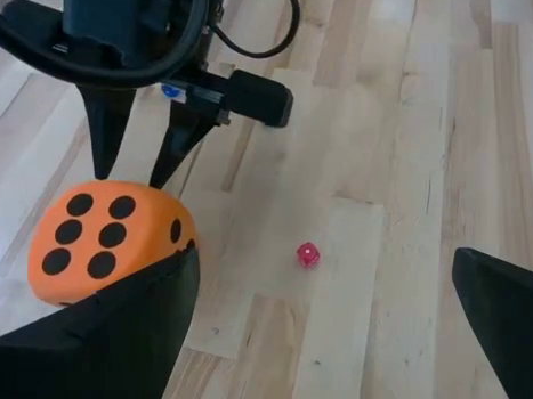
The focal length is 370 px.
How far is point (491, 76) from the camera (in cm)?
36.6
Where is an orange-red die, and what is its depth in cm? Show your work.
Pixel: (115, 226)
Opposite edges: (28, 266), (174, 198)
Apparent size = sqrt((174 - 28)**2 + (266 - 198)**2) = 161 px
Actual size ~ 9.2 cm
Distance from the camera = focal length * actual size / apparent size = 370 * 9.2 / 161 = 21.1 cm
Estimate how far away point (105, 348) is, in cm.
6.2
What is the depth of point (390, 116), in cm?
35.1
